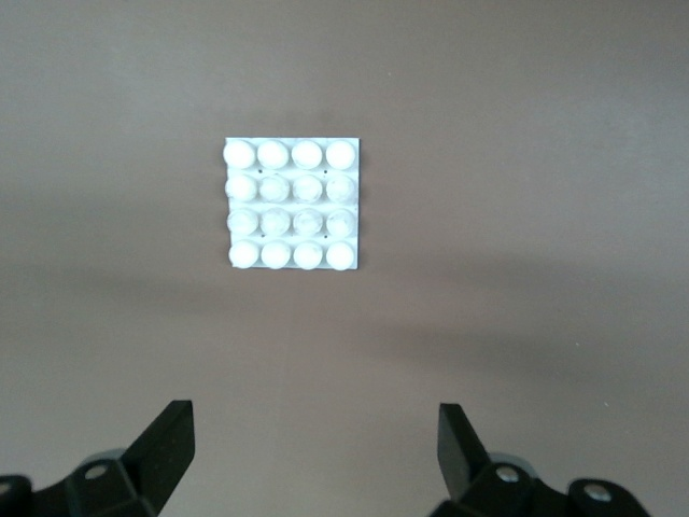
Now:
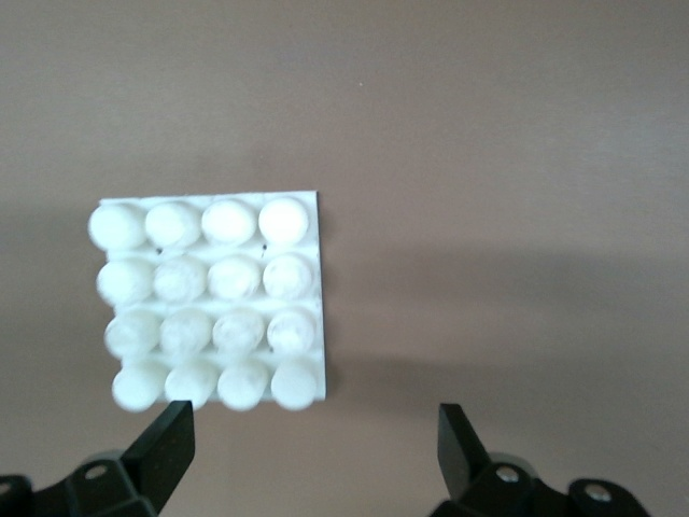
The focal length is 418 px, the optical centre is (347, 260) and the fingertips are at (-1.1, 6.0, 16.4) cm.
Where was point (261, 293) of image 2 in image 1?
[323, 198]
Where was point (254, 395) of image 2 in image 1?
[315, 261]
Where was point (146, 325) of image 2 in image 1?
[253, 215]
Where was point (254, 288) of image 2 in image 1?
[320, 195]
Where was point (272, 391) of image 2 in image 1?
[326, 260]
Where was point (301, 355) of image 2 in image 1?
[345, 240]
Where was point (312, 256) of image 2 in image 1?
[355, 178]
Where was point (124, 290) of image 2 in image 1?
[243, 191]
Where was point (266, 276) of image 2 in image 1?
[328, 187]
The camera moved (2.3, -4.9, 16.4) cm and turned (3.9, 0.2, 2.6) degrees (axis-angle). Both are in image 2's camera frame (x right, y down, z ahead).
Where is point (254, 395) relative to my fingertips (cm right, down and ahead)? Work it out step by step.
Match in image 1: (315, 261)
Lens distortion: small
Corrected for the turn = (315, 261) rotated by (-3.9, -0.2, -2.6) degrees = (314, 291)
Parallax in y = 291 - 395 = -104 px
Pixels from centre = 291 - 260 = 31 px
Depth = (focal length · move down - pixels from centre · move ahead) / parallax = (418 · (-4.9) - 31 · 16.4) / (-104) = (-2048.2 - 508.4) / (-104) = -2556.6 / (-104) = 24.6 cm
Right of the camera = (x - centre x) · depth / focal length = (254 - 347) · 24.6 / 418 = -5.5 cm
Down from the camera = (y - centre y) · depth / focal length = (395 - 260) · 24.6 / 418 = 7.9 cm
From the fingertips = (right, down, depth) - fingertips = (-5.5, 7.9, 24.6) - (-1.1, 6.0, 16.4) = (-4.4, 1.9, 8.2) cm
Between the fingers? no
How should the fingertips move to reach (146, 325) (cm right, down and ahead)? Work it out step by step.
Match in image 1: (253, 215)
Lens distortion: small
Corrected for the turn = (253, 215) rotated by (-3.9, -0.2, -2.6) degrees = (251, 248)
Parallax in x = 251 - 146 = 105 px
Pixels from centre = 251 - 347 = -96 px
Depth = (focal length · move right - pixels from centre · move ahead) / parallax = (418 · 2.3 - (-96) · 16.4) / 105 = (961.4 - (-1574.4)) / 105 = 2535.8 / 105 = 24.2 cm
Right of the camera = (x - centre x) · depth / focal length = (146 - 347) · 24.2 / 418 = -11.6 cm
Down from the camera = (y - centre y) · depth / focal length = (325 - 260) · 24.2 / 418 = 3.8 cm
From the fingertips = (right, down, depth) - fingertips = (-11.6, 3.8, 24.2) - (-1.1, 6.0, 16.4) = (-10.5, -2.2, 7.8) cm
Between the fingers? no
